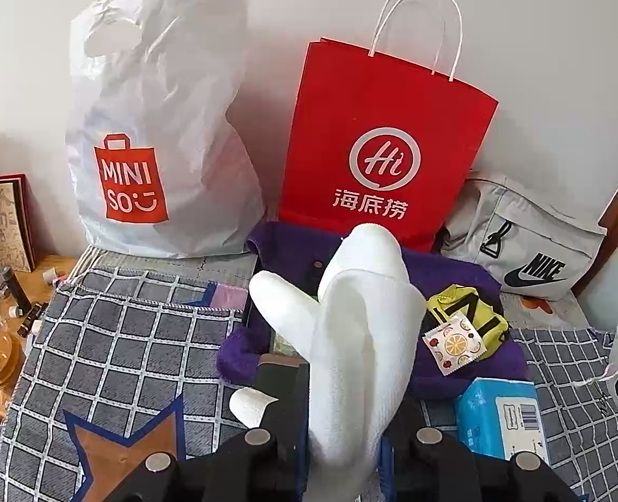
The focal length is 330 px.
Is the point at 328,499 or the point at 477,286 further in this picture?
the point at 477,286

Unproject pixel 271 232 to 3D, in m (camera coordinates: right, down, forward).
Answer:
(-0.048, -0.024, 0.418)

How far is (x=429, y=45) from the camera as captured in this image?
37.4cm

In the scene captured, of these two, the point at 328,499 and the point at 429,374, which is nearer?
the point at 328,499

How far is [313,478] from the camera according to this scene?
77mm

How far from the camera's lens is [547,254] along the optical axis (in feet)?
1.397

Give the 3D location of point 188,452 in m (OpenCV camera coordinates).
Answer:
(-0.111, 0.170, 0.232)

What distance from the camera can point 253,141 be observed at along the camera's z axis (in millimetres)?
463

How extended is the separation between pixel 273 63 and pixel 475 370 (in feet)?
1.585

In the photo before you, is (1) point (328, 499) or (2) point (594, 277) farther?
(2) point (594, 277)

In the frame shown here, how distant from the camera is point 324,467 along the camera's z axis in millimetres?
77

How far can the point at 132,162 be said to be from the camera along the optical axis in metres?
0.276

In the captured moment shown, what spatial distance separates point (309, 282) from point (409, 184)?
6.94 inches

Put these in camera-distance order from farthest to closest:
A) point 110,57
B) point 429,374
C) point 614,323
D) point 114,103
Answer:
point 614,323 → point 429,374 → point 114,103 → point 110,57

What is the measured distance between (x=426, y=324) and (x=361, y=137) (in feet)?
0.807

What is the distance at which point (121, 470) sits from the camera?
0.201 meters

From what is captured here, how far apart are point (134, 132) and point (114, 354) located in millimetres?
221

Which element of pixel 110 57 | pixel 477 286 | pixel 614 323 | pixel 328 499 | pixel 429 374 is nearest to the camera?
pixel 328 499

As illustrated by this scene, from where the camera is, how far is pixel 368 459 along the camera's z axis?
7.9 cm

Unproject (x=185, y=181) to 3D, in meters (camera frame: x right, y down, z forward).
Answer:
(-0.121, -0.069, 0.298)

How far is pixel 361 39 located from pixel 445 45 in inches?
4.76

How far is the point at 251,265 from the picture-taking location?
1.379 ft

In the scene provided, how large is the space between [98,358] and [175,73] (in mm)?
286
